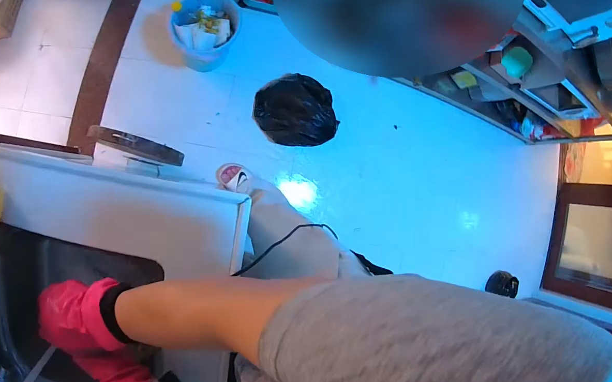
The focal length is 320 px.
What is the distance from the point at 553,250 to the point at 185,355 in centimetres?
263.5

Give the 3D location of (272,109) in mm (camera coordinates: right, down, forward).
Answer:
(-127, -305, 1165)

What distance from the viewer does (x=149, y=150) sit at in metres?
0.799

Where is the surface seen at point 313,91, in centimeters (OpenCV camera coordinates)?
(2.6, -36.2, 112.1)

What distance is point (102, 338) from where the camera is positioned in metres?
0.272

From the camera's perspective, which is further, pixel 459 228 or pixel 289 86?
pixel 459 228

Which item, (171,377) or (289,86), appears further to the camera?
(289,86)

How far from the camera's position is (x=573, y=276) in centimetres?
178.6

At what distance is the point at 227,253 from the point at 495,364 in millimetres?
390

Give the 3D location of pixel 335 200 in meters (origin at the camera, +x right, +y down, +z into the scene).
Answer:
(0.125, 0.043, 1.367)

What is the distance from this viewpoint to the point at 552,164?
1838 mm

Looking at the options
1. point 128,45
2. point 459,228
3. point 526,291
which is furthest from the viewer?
point 526,291

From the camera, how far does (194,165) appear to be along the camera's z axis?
46.41 inches

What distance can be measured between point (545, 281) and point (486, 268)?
852 millimetres

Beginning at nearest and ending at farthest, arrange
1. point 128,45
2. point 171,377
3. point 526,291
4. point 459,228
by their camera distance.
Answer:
point 171,377 → point 128,45 → point 459,228 → point 526,291

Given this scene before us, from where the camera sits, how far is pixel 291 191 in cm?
128.4

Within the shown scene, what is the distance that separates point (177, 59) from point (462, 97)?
1.387 m

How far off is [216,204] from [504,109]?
1.701 meters

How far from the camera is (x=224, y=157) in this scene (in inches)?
47.48

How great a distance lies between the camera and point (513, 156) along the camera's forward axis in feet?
5.613

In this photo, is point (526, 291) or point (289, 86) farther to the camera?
point (526, 291)

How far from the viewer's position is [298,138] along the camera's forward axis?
1.207 m

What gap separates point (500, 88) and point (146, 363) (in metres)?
1.532
